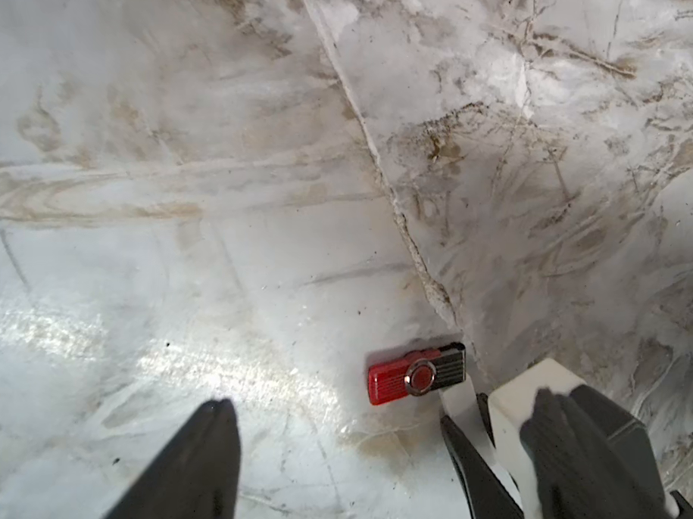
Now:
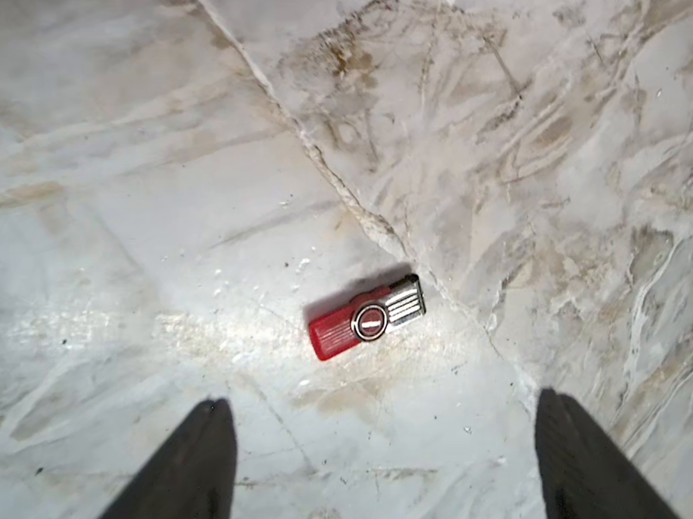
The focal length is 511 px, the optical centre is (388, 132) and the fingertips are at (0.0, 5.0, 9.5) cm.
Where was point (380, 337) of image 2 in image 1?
[422, 394]
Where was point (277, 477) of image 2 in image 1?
[310, 510]
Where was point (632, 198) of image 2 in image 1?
[644, 311]
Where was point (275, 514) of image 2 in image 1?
out of view
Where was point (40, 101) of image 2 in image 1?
[202, 135]
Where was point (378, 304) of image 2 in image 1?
[426, 363]
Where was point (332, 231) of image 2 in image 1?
[401, 291]
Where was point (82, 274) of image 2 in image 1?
[196, 287]
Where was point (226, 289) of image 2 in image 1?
[307, 324]
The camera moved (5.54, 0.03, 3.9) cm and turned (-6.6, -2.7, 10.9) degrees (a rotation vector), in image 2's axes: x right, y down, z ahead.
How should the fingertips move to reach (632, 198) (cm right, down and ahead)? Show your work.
Same point in image 1: (644, 311)
Lens distortion: small
With the camera's turn undone = (644, 311) rotated by (6.6, 2.7, -10.9) degrees = (691, 198)
Disparity in x = 691 - 632 = 59 px
Pixels from centre = 691 - 388 = 303 px
Depth = (focal length * move right - pixels from centre * move ahead) / disparity = (511 * 5.54 - 303 * 3.9) / 59 = (2830.94 - 1181.7) / 59 = 1649.24 / 59 = 28.0 cm
Right of the camera ~ 13.4 cm
Down from the camera ~ 3.4 cm
From the fingertips = (right, down, depth) - fingertips = (13.4, 3.4, 28.0) - (0.0, 5.0, 9.5) = (13.4, -1.6, 18.5) cm
If I closed now, would that point be between the fingertips? no
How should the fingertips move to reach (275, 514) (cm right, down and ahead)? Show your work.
Same point in image 1: out of view, so can't triangulate
Depth ~ 23.6 cm
Right of the camera ~ -5.2 cm
Down from the camera ~ 16.5 cm
From the fingertips = (right, down, depth) - fingertips = (-5.2, 16.5, 23.6) - (0.0, 5.0, 9.5) = (-5.2, 11.5, 14.1) cm
If I closed now, would that point be between the fingertips? no
